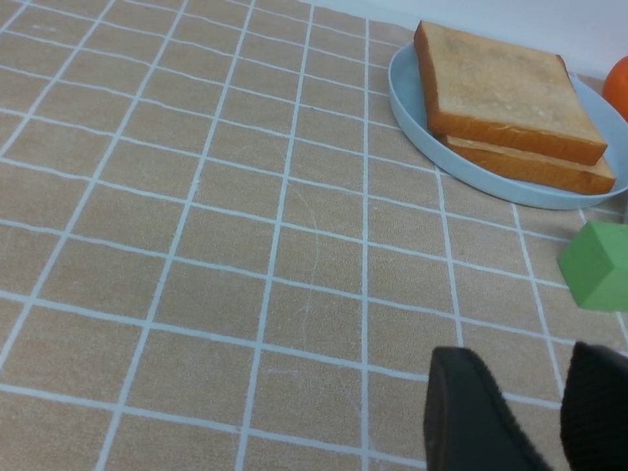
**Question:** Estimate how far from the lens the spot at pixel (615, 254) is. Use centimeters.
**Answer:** 31.3

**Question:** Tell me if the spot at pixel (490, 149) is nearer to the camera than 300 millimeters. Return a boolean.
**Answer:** false

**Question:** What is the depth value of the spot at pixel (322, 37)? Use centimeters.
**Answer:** 47.2

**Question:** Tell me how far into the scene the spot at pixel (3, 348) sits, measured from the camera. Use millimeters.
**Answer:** 228

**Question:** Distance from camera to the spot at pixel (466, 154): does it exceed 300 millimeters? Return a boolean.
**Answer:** true

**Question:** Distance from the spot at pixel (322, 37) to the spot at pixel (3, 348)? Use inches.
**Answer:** 13.4

